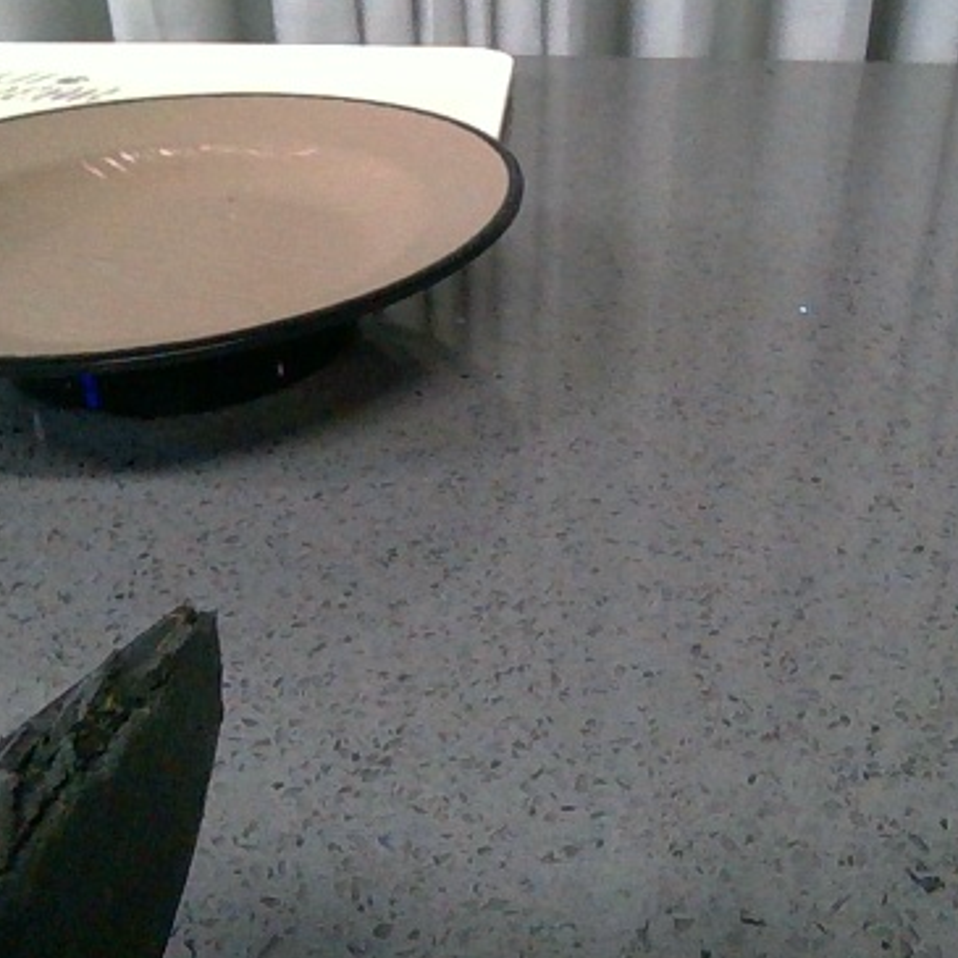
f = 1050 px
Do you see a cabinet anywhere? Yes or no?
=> no
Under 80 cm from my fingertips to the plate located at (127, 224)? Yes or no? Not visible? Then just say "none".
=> yes
